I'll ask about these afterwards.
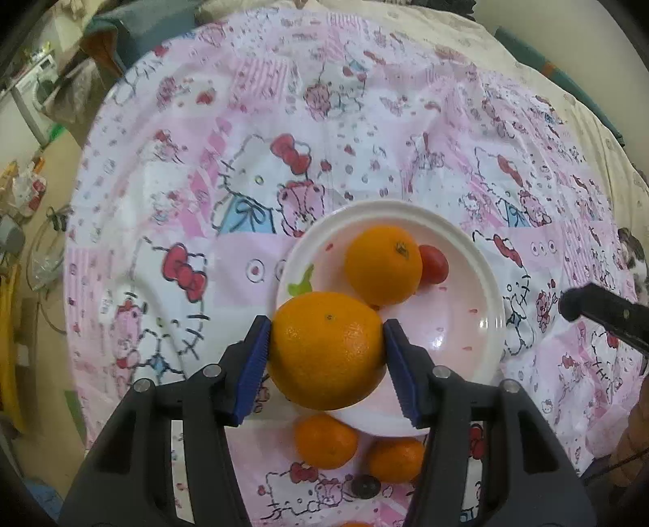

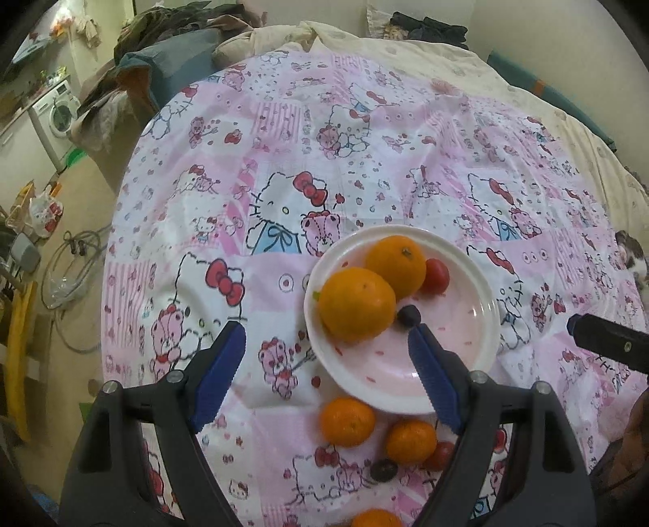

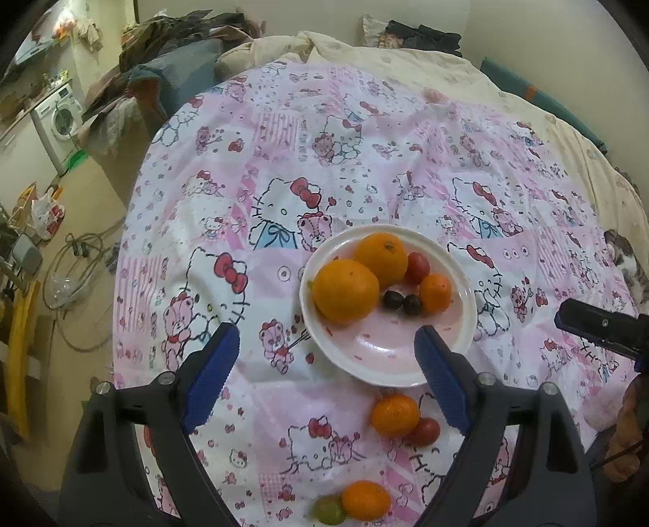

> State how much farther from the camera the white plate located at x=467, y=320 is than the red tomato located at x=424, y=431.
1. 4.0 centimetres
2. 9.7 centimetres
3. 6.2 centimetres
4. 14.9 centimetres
3.
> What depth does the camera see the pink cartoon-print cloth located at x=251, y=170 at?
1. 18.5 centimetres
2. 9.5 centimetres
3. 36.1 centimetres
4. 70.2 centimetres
3.
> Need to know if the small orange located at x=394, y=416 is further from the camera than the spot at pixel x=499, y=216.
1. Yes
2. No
2.
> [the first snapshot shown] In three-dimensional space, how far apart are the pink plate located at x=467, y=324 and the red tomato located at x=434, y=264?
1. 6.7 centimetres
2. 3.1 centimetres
1.
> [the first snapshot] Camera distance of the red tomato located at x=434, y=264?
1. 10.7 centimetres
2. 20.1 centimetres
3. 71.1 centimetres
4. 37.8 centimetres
2.
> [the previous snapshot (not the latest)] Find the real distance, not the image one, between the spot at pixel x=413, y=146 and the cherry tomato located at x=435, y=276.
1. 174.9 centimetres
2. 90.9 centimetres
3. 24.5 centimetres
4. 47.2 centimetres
3.
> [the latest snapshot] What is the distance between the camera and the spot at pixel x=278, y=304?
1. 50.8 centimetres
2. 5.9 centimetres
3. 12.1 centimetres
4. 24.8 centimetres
4.
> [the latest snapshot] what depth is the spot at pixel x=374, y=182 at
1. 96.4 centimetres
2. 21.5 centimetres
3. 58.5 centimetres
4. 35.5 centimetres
4.
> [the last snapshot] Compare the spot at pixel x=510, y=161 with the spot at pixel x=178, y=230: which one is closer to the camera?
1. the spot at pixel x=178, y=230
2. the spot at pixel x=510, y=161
1.
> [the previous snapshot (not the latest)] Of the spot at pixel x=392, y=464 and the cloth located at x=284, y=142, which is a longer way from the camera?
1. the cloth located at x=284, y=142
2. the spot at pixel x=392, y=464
1.
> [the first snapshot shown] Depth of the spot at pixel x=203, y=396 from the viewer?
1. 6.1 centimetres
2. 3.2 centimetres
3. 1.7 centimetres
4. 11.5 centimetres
1.
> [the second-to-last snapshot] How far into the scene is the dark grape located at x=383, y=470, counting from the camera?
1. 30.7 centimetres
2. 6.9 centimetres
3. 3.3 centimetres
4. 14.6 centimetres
4.
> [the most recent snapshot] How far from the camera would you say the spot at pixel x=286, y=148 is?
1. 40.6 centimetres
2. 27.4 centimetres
1.
